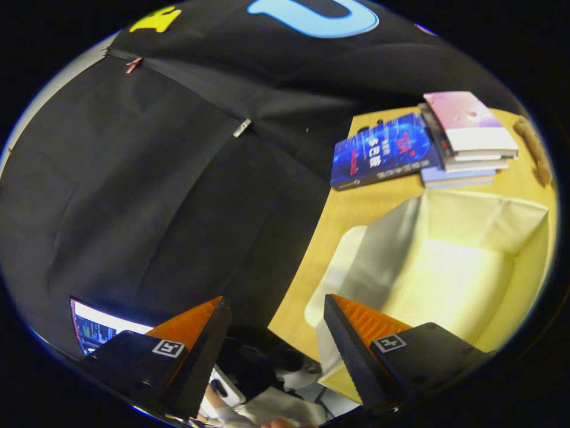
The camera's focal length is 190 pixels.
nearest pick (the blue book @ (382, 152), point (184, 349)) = Point (184, 349).
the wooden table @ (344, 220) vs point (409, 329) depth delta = 0.399 meters.
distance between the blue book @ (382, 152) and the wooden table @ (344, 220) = 0.212 meters.
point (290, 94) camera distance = 0.625 meters.
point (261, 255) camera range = 0.795 meters.
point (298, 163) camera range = 0.914 meters.
